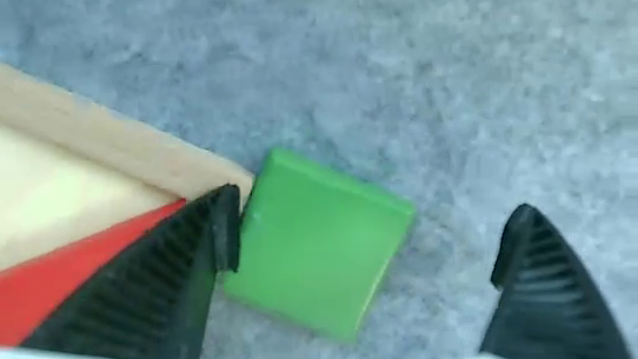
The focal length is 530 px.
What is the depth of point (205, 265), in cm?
10.4
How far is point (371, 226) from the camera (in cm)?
11.9
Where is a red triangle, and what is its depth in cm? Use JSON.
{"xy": [0, 307], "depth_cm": 12.2}
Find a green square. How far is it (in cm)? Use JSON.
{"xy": [323, 235], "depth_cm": 11.9}
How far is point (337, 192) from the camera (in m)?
0.118
